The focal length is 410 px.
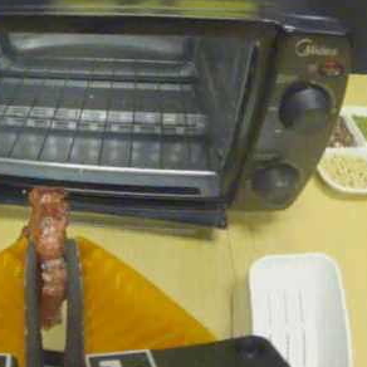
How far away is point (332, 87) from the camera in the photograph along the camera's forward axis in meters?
0.253

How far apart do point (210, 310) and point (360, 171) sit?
228mm

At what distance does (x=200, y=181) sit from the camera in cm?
34.0

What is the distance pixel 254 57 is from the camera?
0.245 meters

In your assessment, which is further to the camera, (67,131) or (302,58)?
(67,131)

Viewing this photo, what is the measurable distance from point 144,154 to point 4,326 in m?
0.285

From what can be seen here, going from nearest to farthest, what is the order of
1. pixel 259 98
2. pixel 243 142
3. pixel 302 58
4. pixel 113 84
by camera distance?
pixel 302 58, pixel 259 98, pixel 243 142, pixel 113 84

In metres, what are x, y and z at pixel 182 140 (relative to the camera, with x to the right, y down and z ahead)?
(-0.001, -0.046, 0.378)

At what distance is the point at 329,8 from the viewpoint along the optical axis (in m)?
0.616

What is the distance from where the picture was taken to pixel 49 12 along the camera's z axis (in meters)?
0.208

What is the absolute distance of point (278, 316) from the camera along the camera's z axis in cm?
27.7

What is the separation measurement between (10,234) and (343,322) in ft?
0.895

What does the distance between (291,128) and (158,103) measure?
7.48 inches

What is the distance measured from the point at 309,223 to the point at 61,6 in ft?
0.981

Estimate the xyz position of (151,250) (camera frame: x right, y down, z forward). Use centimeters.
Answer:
(-2.3, 6.4, 33.1)

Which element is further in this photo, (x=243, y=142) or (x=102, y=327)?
(x=243, y=142)

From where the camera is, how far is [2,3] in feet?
0.689

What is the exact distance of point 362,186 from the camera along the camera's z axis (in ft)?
1.272

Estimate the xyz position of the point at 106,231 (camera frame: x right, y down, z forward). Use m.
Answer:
(-0.062, 0.047, 0.337)

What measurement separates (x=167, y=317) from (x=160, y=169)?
0.255 meters

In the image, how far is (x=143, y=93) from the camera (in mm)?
431

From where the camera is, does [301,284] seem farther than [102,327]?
Yes

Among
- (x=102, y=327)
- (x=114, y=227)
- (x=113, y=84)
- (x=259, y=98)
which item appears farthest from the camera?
(x=113, y=84)
